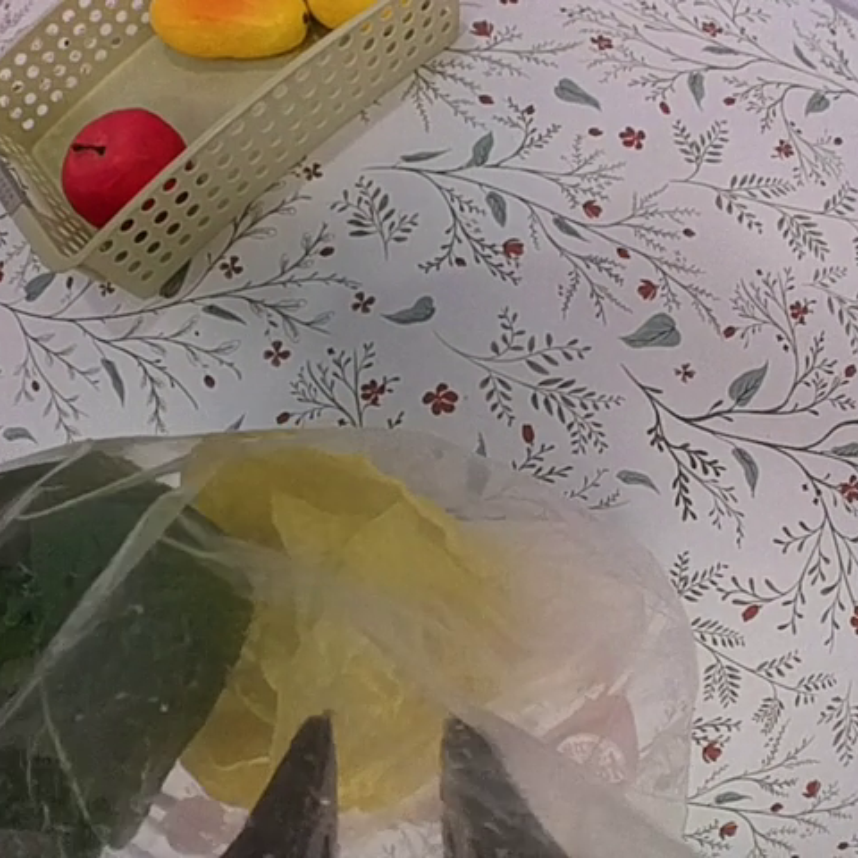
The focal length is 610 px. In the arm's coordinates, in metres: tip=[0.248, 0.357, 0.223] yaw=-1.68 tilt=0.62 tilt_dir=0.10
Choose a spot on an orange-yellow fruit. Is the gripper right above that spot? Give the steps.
Orange-yellow fruit: pixel (201, 27)
Going straight down, the gripper lands at: (449, 597)
Error right in the image: about -0.136 m
Error up in the image: about 0.347 m
Image right, in the arm's axes = (cos(yaw), sin(yaw)) = (cos(-1.68), sin(-1.68)) = (-0.109, -0.994)
Image up, in the arm's axes = (-sin(yaw), cos(yaw)) = (0.994, -0.109)
Move = error right * image right + error up * image up = -0.136 * (-0.109, -0.994) + 0.347 * (0.994, -0.109) = (0.360, 0.097) m
Goal = tip + move = (0.248, 0.357) + (0.360, 0.097) = (0.608, 0.454) m
Distance to move = sqrt(0.360^2 + 0.097^2) = 0.373 m
Lined up (within 0.02 m)? 0.373 >= 0.02, so no
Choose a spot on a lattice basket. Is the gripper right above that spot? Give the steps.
Lattice basket: pixel (252, 117)
Going straight down, the gripper lands at: (449, 597)
Error right in the image: about -0.082 m
Error up in the image: about 0.238 m
Image right, in the arm's axes = (cos(yaw), sin(yaw)) = (cos(-1.68), sin(-1.68)) = (-0.109, -0.994)
Image up, in the arm's axes = (-sin(yaw), cos(yaw)) = (0.994, -0.109)
Move = error right * image right + error up * image up = -0.082 * (-0.109, -0.994) + 0.238 * (0.994, -0.109) = (0.246, 0.056) m
Goal = tip + move = (0.248, 0.357) + (0.246, 0.056) = (0.494, 0.413) m
Distance to move = sqrt(0.246^2 + 0.056^2) = 0.252 m
Lined up (within 0.02 m)? 0.252 >= 0.02, so no
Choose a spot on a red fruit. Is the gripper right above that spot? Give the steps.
Red fruit: pixel (124, 147)
Going straight down, the gripper lands at: (449, 597)
Error right in the image: about -0.159 m
Error up in the image: about 0.237 m
Image right, in the arm's axes = (cos(yaw), sin(yaw)) = (cos(-1.68), sin(-1.68)) = (-0.109, -0.994)
Image up, in the arm's axes = (-sin(yaw), cos(yaw)) = (0.994, -0.109)
Move = error right * image right + error up * image up = -0.159 * (-0.109, -0.994) + 0.237 * (0.994, -0.109) = (0.253, 0.132) m
Goal = tip + move = (0.248, 0.357) + (0.253, 0.132) = (0.501, 0.489) m
Distance to move = sqrt(0.253^2 + 0.132^2) = 0.285 m
Lined up (within 0.02 m)? 0.285 >= 0.02, so no
